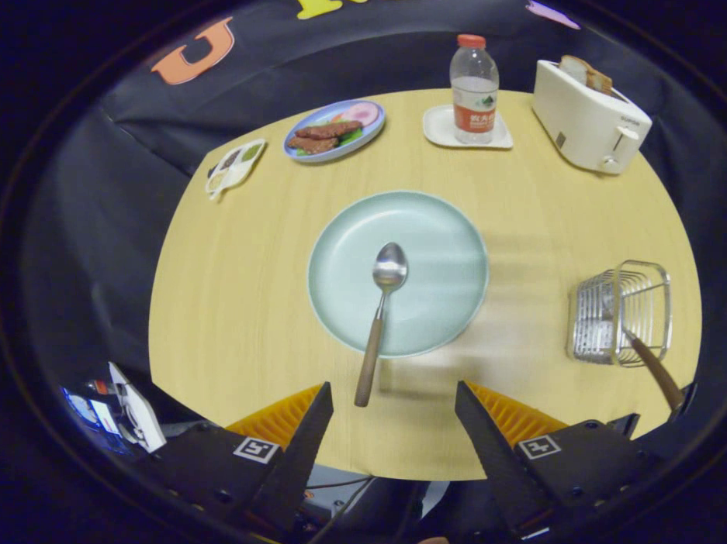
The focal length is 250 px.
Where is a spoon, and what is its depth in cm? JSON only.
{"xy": [382, 311], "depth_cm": 25.2}
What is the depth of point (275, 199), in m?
0.37
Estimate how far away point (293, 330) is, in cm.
29.0
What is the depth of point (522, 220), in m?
0.27
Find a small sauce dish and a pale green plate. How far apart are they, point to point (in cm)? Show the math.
Small sauce dish: at (235, 166), depth ≈ 41.5 cm
Pale green plate: at (433, 230), depth ≈ 28.2 cm
Difference in the image plane ≈ 46.2 cm
Depth difference = 41.5 - 28.2 = 13.3 cm
Total distance = √(difference in the image plane² + depth difference²) = √(46.2² + 13.3²) = 48.1 cm
